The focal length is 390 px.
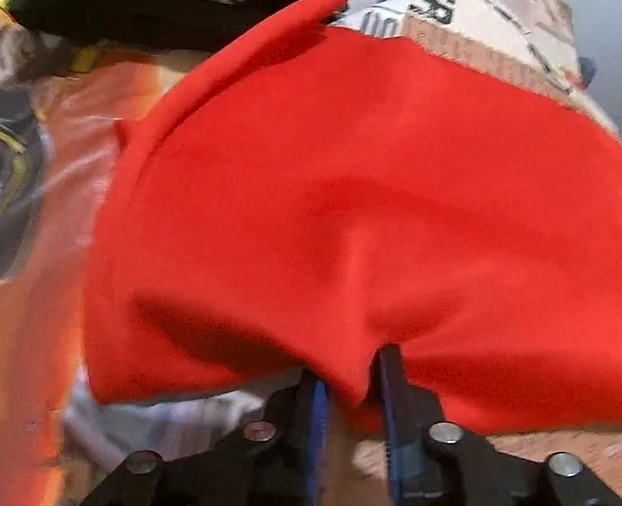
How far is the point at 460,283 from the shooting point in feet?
0.45

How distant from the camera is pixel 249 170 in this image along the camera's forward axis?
157 millimetres

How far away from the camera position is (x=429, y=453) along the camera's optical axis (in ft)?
0.23

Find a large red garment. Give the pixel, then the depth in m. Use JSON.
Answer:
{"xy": [406, 232], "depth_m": 0.148}

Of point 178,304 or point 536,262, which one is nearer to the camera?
point 178,304

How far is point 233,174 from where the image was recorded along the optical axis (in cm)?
15.4

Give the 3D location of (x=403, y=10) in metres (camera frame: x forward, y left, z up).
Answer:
(0.306, -0.079, 0.228)

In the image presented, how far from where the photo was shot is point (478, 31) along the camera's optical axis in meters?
0.31

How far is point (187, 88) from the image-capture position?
0.16 meters

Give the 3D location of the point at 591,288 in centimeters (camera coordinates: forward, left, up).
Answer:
(15.8, -14.1, -1.8)

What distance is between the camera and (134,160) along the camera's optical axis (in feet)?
0.47

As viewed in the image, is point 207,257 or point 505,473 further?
point 207,257

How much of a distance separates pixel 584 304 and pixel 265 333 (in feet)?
0.48

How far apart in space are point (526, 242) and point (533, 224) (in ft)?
0.06

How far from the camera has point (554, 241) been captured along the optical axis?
171 mm

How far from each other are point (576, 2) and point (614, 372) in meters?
1.78

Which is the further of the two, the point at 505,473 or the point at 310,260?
the point at 310,260

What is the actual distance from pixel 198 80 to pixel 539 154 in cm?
20.4
